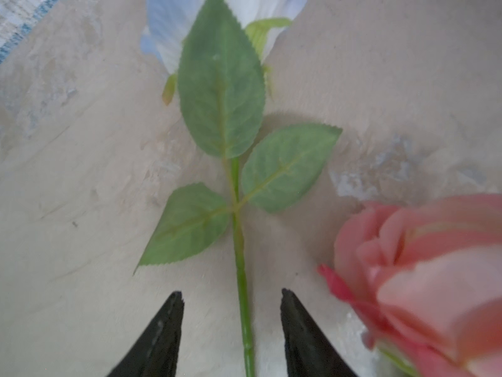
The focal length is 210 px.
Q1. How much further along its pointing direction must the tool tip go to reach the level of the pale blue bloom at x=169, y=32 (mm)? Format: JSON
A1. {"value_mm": 59}

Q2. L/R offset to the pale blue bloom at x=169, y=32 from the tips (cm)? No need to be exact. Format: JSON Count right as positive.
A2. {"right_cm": -3}

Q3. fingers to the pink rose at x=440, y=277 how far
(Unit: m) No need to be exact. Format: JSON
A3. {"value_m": 0.07}

